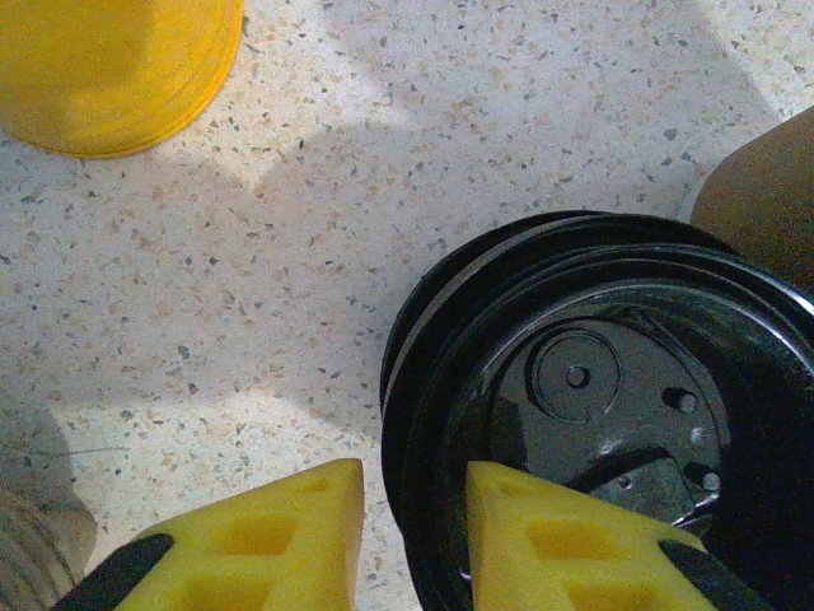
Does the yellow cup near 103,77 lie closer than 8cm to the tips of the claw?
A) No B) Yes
A

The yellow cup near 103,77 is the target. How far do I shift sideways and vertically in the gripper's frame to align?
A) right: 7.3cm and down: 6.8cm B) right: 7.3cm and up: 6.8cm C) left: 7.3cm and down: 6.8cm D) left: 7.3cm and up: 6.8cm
D

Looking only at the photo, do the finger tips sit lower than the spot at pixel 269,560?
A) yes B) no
B

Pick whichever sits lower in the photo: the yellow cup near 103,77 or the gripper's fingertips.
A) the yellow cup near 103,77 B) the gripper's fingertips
B

